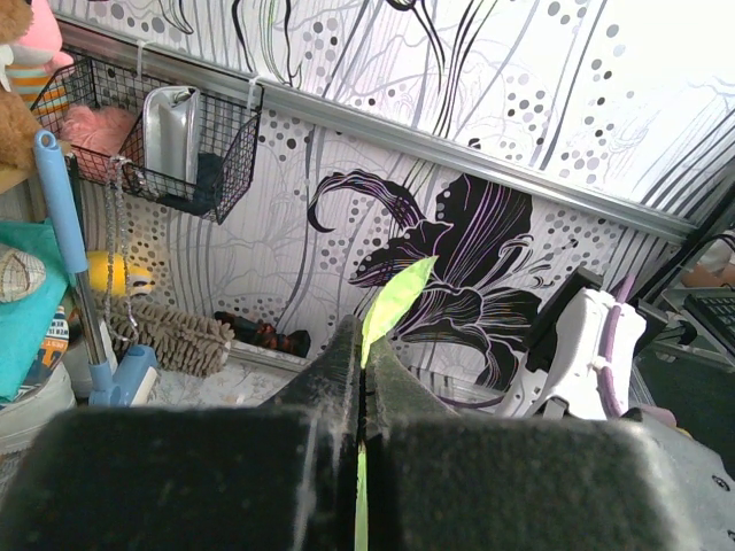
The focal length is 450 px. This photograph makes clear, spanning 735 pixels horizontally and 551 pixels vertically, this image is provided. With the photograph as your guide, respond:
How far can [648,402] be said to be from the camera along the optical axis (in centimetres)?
104.8

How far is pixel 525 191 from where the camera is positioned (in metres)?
0.665

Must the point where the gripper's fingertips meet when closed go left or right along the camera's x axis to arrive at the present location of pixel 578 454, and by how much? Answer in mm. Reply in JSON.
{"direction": "right", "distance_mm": 17}

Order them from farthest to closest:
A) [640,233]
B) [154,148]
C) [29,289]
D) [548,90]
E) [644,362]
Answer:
[644,362]
[640,233]
[548,90]
[154,148]
[29,289]

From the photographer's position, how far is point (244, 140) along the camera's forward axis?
25.93 inches

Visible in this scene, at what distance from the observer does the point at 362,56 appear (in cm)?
59.4

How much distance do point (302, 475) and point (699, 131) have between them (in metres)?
0.746

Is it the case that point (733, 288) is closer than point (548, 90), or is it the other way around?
point (548, 90)

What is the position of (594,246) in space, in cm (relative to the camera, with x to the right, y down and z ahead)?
(36.6, -5.9, 71.4)

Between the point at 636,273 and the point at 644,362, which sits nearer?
the point at 636,273

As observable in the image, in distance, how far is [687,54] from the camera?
1.771ft

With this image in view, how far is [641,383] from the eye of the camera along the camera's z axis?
1.095 meters

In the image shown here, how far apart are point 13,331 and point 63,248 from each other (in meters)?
0.100

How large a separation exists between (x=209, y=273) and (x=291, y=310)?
172mm

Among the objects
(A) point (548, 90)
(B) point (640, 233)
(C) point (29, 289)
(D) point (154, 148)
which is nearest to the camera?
(C) point (29, 289)

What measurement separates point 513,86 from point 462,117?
77 mm

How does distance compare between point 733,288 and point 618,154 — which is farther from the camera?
point 733,288

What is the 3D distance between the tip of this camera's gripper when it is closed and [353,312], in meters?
0.718

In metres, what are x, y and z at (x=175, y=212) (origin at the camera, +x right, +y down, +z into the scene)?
(-0.341, -0.124, 0.787)

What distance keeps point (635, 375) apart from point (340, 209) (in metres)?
0.893

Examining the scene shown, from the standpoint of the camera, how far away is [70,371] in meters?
0.593

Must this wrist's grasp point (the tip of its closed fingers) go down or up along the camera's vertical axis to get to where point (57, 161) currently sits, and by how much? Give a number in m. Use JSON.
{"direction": "up", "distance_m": 0.138}

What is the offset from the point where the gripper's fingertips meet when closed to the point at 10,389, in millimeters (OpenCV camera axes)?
(-329, 84, 259)

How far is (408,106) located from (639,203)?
375 mm

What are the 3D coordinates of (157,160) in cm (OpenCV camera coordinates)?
(-26.0, -15.2, 54.9)

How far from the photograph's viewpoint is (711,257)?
2.205 feet

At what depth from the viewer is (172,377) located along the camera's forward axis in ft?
2.454
